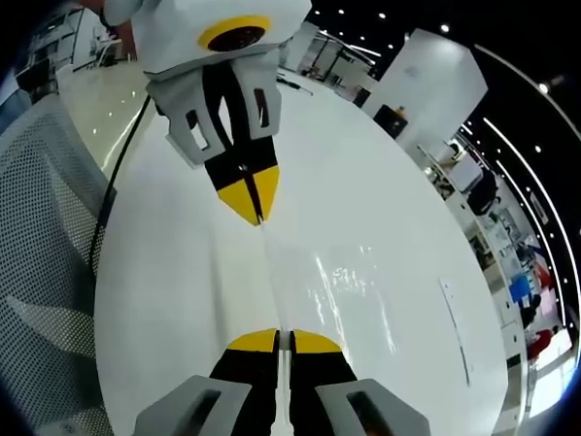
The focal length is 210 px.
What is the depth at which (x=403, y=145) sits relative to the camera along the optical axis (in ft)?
6.991

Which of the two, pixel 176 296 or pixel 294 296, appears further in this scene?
pixel 294 296

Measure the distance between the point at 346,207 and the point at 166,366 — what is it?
1.140 ft

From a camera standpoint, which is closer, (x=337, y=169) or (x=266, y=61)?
(x=266, y=61)

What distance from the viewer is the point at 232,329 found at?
16.0 centimetres

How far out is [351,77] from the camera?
13.968ft

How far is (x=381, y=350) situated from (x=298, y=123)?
542 mm

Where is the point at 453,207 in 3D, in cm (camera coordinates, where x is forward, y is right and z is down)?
(170.6, 178.0, -14.1)

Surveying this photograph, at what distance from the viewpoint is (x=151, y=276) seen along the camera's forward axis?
154 millimetres

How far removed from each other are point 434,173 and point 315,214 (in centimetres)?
375.1

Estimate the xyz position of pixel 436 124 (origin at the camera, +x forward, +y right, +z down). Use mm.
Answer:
(1831, 1794, -1166)

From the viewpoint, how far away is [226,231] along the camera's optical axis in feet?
0.731

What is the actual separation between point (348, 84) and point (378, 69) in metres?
2.251

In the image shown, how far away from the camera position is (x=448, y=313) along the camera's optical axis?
312mm

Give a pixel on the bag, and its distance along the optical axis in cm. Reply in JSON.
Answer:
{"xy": [337, 278], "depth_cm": 24.9}

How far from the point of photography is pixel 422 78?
1.717m

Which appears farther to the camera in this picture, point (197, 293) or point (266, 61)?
point (197, 293)

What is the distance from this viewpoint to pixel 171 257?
0.175 meters
